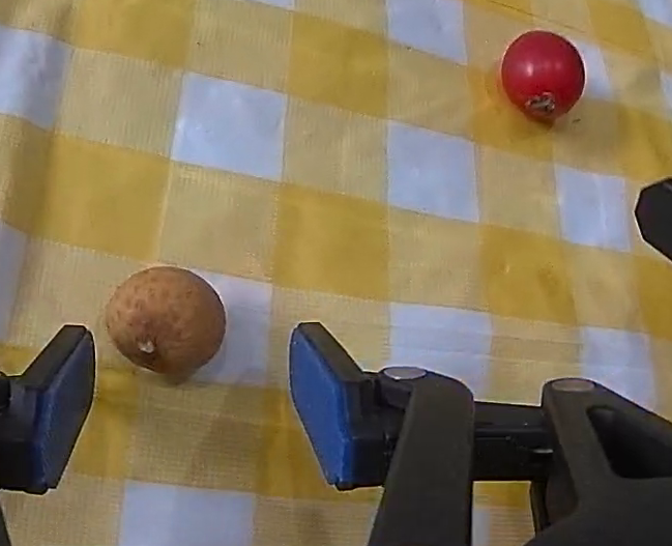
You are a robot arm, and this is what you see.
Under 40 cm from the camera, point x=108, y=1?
yep
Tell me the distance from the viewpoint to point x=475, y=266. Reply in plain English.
Point x=475, y=266 is at a depth of 22.3 cm.
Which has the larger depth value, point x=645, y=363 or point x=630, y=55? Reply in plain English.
Between point x=645, y=363 and point x=630, y=55, the one lying at greater depth is point x=630, y=55.
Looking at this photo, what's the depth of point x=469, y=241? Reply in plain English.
The distance between the camera and point x=469, y=241 comes out to 22.5 cm.
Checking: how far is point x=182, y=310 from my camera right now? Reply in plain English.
Judging by eye, point x=182, y=310 is 16.5 cm from the camera.
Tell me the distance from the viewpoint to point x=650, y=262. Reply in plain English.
Seen from the camera, point x=650, y=262 lies at a depth of 25.2 cm.
